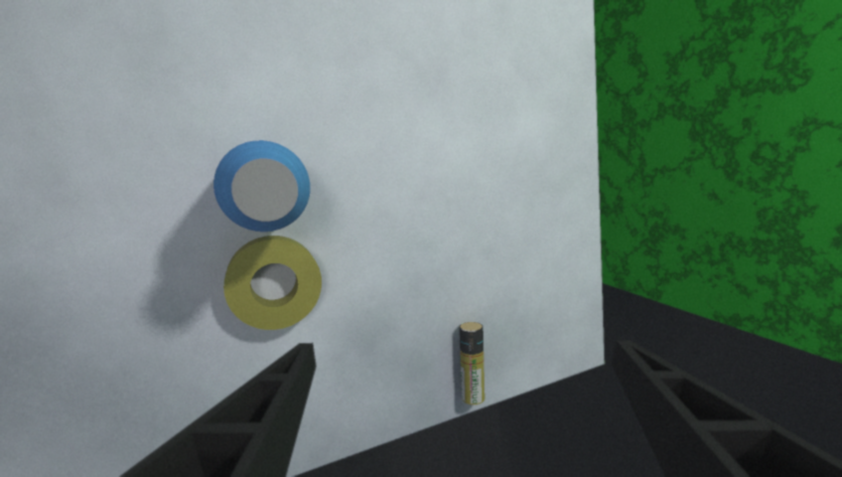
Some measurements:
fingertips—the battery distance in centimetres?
26.2

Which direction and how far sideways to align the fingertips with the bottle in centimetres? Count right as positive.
-8.9

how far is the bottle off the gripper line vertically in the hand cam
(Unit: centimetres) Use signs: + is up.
+2.1

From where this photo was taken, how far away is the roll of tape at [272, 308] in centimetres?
30.5

